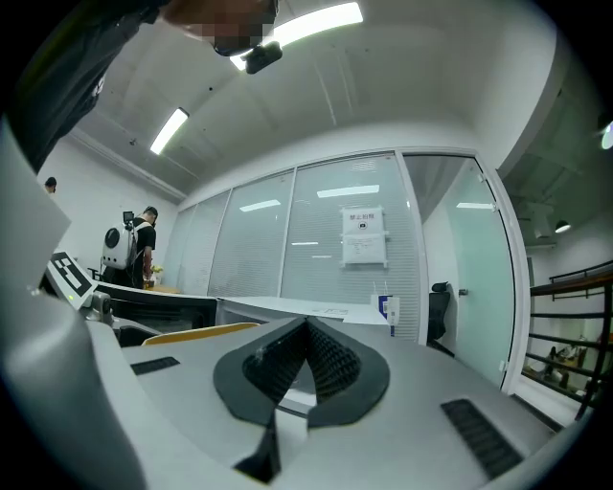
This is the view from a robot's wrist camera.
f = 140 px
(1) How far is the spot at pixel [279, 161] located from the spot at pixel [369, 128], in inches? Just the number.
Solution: 46.6
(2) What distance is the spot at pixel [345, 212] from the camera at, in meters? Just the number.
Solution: 1.164
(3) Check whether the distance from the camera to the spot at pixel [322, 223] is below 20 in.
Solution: no
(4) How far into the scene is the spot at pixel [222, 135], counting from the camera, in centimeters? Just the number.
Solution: 211.1
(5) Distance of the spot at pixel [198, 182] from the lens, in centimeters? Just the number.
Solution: 269.3
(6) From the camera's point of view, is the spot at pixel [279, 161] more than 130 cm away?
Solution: yes
